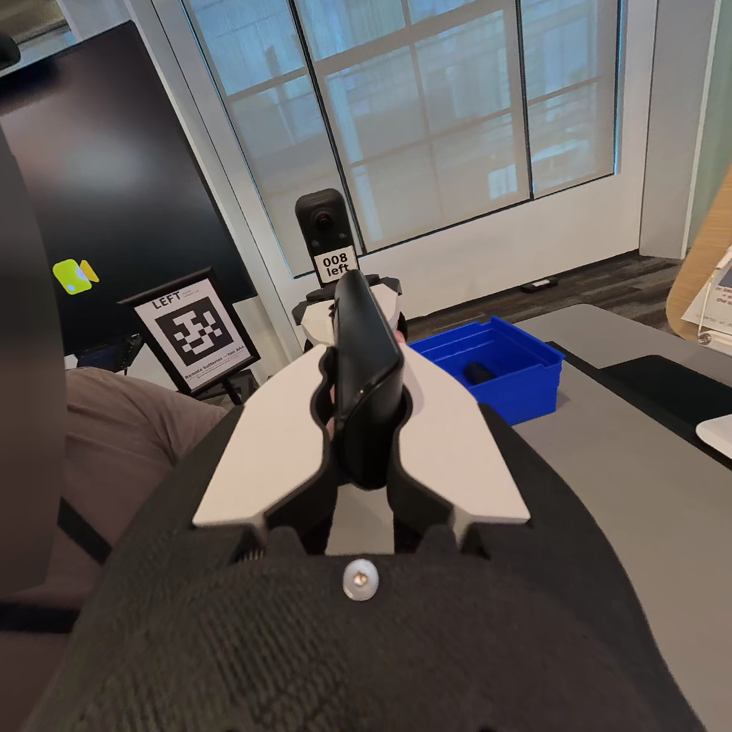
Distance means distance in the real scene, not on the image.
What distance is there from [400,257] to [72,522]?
9.338 ft

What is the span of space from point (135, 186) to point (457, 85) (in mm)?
2475

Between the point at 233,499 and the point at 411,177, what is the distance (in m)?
3.069

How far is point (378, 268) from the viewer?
9.368 ft

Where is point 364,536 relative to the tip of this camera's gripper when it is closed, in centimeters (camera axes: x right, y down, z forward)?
(0.0, 22.7, 25.2)

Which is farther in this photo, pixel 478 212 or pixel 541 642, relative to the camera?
pixel 478 212

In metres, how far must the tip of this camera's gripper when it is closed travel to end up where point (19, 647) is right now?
0.335

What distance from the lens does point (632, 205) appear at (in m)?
2.728

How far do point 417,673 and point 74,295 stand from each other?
192.9 centimetres

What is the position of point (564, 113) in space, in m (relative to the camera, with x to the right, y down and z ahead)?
(1.607, -2.046, 2.487)

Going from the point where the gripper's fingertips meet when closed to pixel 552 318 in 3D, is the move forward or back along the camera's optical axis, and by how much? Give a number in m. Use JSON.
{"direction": "forward", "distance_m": 0.598}

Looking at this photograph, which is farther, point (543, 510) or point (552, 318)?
point (552, 318)

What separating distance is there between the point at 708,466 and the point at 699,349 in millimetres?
269

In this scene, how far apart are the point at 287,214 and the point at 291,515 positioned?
9.941 ft

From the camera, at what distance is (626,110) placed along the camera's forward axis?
7.982ft

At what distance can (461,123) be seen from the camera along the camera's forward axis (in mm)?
2486

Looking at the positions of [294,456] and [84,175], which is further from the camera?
[84,175]

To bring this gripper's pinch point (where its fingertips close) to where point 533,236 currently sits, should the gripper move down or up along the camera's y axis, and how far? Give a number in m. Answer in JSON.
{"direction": "up", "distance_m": 1.178}

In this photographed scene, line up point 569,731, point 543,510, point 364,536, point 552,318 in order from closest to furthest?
point 569,731 → point 543,510 → point 364,536 → point 552,318

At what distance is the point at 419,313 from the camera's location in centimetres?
305.1

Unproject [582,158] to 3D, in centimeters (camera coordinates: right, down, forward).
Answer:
(184.8, -177.3, 261.9)

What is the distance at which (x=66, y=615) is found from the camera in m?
0.251

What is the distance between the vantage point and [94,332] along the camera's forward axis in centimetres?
147.0

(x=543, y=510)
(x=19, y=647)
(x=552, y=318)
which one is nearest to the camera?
(x=543, y=510)

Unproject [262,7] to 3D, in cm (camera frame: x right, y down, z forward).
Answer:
(-72.1, -248.7, 213.2)

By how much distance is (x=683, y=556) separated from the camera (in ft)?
0.926

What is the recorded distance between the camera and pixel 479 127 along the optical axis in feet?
8.213
